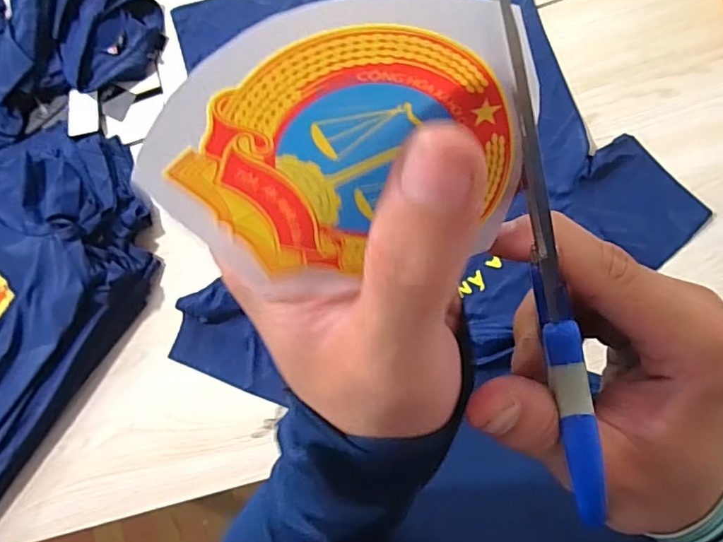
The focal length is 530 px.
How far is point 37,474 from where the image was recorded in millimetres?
860

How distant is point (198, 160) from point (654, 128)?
725 millimetres

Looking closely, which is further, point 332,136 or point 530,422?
point 530,422

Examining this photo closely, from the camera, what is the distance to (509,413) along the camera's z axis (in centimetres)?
14.3

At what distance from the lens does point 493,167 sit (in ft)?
0.380

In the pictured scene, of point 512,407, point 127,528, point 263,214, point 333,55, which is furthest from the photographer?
point 127,528

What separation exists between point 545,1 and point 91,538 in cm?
180.4

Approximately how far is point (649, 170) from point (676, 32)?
7.90 inches

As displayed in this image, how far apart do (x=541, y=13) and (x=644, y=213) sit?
31.8cm

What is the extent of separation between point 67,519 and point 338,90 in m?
0.945

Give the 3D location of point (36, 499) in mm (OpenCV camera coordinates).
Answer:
(-456, 323, 854)

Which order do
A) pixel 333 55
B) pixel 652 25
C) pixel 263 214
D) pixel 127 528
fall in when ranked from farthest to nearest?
pixel 127 528 → pixel 652 25 → pixel 263 214 → pixel 333 55

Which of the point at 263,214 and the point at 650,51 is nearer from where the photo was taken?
the point at 263,214

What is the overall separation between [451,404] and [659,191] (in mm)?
636

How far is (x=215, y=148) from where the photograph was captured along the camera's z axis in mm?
104

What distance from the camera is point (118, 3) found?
0.850 m

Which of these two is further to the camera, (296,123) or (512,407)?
(512,407)

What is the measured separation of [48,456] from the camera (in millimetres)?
859

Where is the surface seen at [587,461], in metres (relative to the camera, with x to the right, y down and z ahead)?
(0.066, 0.056, 0.150)

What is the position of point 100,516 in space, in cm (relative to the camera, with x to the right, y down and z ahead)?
(-37.4, 35.6, 86.3)

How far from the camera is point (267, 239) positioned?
4.98 inches

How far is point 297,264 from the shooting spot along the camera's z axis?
0.132 meters

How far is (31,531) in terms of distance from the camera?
83.9 cm
